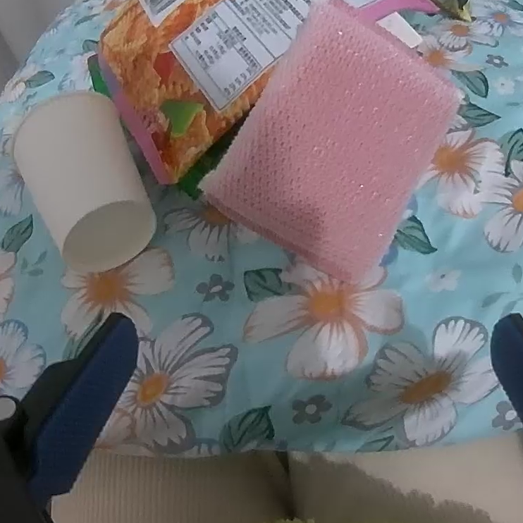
Query: Shove the pink bubble-wrap pouch toward the white paper cup: does it go left or right in this picture?
Result: left
Query: After turning the image 90 degrees clockwise, is the white paper cup below or above the pink bubble-wrap pouch?
Result: above
